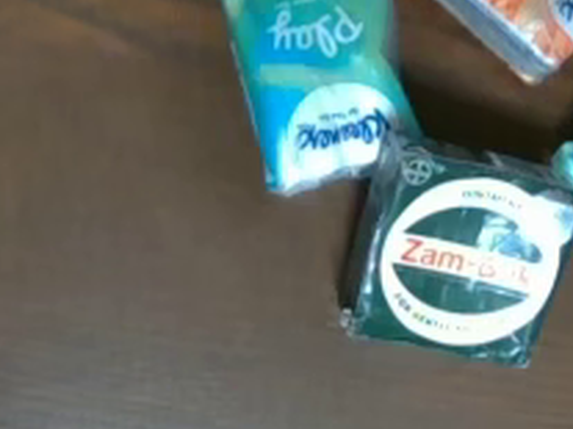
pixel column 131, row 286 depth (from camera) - 0.30 metres
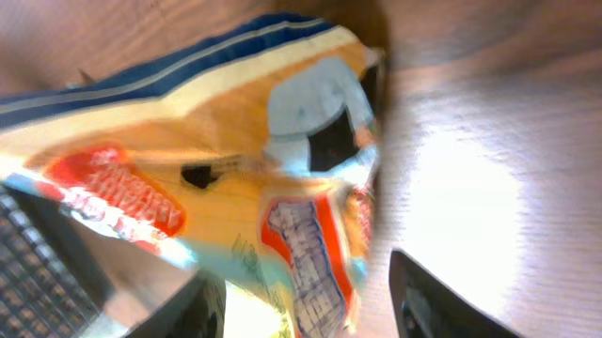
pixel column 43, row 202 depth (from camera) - 0.54 metres
